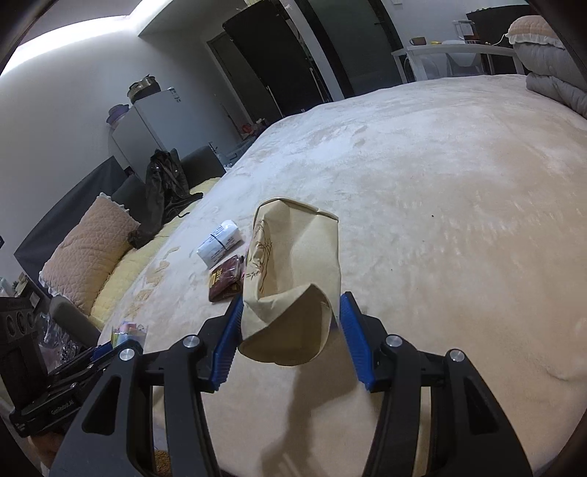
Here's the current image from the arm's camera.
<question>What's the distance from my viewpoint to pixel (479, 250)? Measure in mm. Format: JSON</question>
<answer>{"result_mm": 163}</answer>
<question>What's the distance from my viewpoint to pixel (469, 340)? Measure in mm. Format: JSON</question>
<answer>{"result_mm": 116}</answer>
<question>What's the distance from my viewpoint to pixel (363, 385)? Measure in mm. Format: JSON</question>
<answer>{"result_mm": 134}</answer>
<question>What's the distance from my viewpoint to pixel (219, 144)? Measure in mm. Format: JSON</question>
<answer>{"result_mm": 2602}</answer>
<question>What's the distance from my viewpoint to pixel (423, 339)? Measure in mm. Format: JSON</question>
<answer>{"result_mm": 138}</answer>
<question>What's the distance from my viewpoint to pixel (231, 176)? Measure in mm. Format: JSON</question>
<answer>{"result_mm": 708}</answer>
